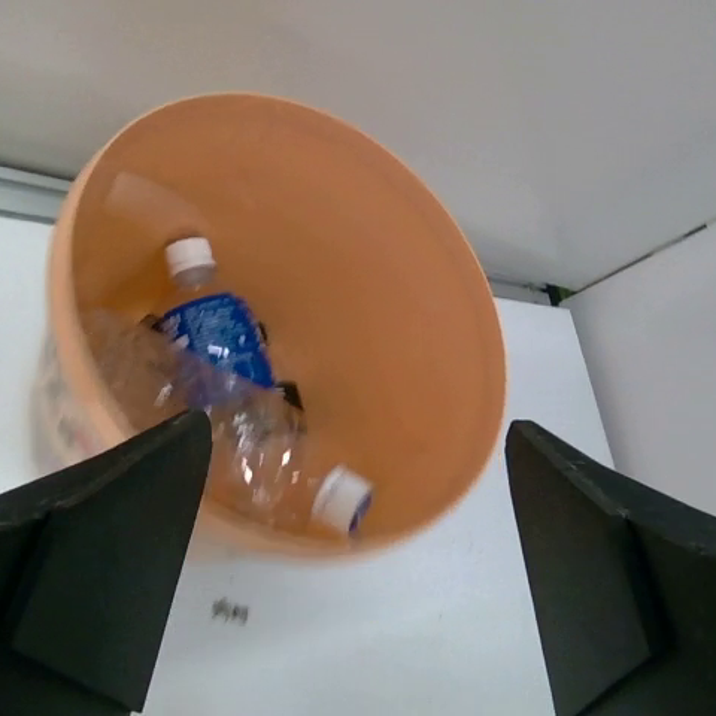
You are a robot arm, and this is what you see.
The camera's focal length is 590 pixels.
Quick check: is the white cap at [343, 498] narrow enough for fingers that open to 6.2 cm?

yes

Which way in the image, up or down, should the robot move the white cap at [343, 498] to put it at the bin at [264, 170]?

up

